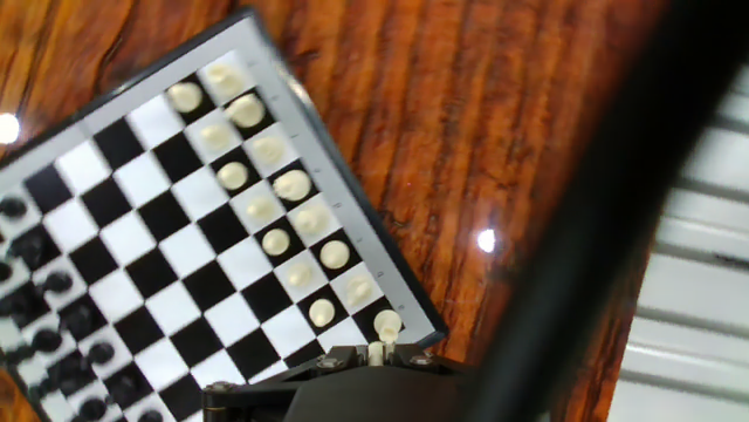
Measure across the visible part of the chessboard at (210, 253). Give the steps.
True size ≈ 21.8 cm
Opposite edges: (14, 372), (348, 170)
Size in the image = √((348 − 14)² + (372 − 170)²) = 390 px
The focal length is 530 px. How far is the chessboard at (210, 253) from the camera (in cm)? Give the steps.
Distance from the camera = focal length × true size / size in the image = 530 × 21.8 / 390 = 29.6 cm
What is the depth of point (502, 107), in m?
0.307
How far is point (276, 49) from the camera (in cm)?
28.8
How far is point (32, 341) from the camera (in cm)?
28.9
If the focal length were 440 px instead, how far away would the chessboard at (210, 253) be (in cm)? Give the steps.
Distance from the camera = focal length × true size / size in the image = 440 × 21.8 / 390 = 24.6 cm
